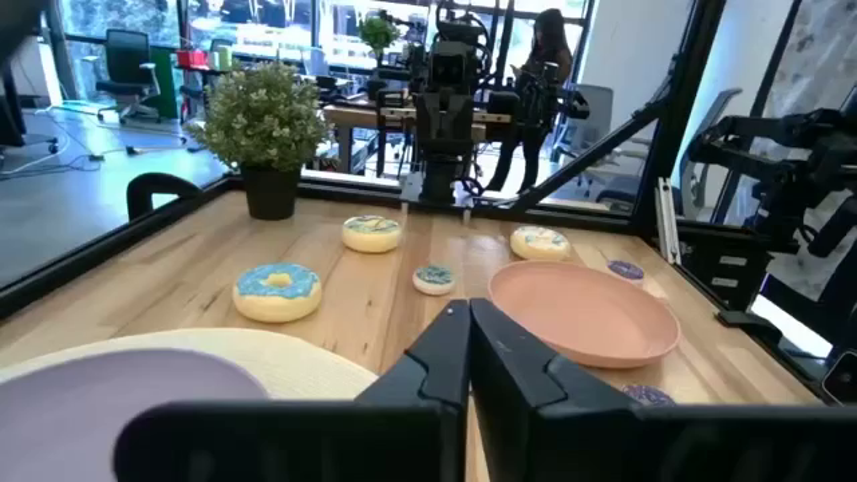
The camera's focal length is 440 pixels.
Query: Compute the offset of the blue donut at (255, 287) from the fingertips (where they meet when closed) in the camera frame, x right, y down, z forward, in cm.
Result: [-17.3, 1.9, 29.0]
